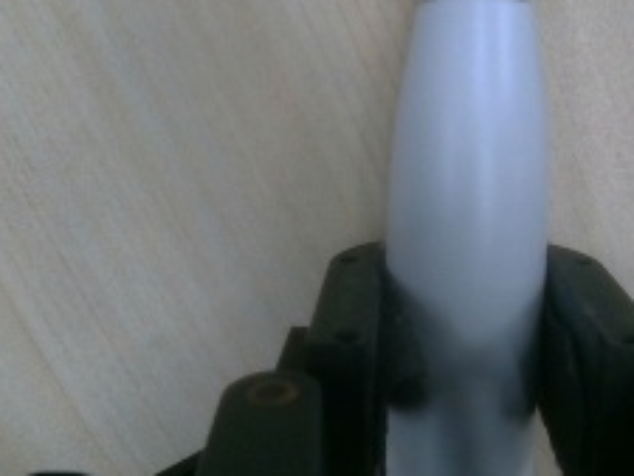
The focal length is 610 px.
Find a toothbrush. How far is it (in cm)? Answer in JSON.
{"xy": [466, 218], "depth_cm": 8.2}
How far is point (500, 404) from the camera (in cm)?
8.7
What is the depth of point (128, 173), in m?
0.11
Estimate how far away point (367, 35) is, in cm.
10.3
